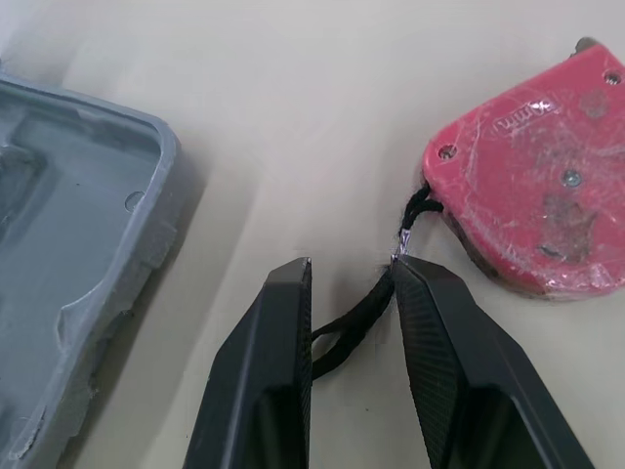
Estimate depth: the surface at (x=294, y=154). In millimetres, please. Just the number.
128
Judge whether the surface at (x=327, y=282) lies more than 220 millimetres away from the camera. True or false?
false
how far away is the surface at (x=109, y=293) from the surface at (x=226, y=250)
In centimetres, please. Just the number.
4
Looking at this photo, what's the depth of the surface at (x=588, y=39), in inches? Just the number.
5
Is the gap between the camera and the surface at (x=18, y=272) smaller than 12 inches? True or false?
true
